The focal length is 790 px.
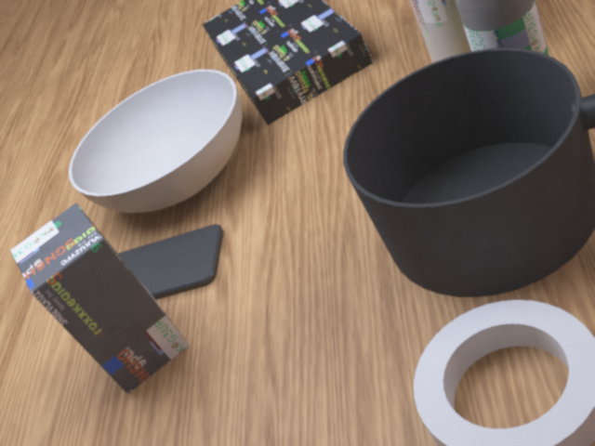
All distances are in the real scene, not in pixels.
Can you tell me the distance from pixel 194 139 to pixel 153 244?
0.164 metres

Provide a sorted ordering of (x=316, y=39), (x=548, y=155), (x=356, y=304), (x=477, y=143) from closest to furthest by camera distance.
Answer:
(x=548, y=155) < (x=356, y=304) < (x=477, y=143) < (x=316, y=39)

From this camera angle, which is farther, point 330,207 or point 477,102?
point 330,207

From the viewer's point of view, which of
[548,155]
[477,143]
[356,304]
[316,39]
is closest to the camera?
[548,155]

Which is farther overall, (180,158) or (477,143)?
(180,158)

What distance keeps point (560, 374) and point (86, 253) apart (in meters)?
0.333

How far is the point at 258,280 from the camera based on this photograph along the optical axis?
0.676m

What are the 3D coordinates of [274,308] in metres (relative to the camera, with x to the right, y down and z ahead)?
(-0.018, 0.070, 0.642)

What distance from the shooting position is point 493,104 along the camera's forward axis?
0.639 meters

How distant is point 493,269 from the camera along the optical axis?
541mm

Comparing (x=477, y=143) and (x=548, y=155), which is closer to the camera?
(x=548, y=155)

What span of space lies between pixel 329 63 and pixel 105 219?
0.953 feet

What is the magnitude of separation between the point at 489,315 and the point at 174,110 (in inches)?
19.49

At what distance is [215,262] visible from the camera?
2.319 ft

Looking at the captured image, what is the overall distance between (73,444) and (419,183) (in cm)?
35.2

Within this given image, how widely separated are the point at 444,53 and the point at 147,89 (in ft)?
1.103

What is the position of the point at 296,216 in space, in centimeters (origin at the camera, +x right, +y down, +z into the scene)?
(-0.1, -0.6, 71.7)

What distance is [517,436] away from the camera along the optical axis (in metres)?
0.449

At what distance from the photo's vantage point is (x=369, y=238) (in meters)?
0.655

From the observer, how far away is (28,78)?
125.1 cm

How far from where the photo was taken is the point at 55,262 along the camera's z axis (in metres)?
0.579

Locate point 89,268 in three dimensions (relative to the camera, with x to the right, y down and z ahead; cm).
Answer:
(-15.1, 3.4, 57.9)

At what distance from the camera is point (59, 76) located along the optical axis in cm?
120.2
